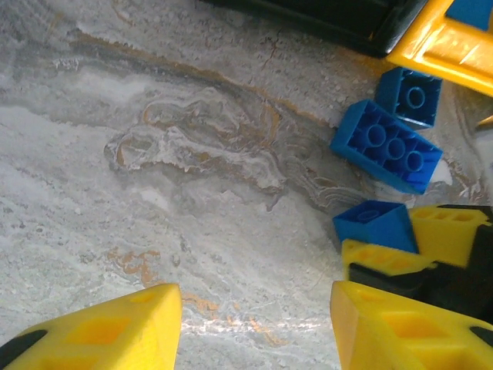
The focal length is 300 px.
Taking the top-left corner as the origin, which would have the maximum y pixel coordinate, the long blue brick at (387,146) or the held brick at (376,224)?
the held brick

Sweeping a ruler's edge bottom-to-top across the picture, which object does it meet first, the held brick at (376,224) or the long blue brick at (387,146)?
the held brick

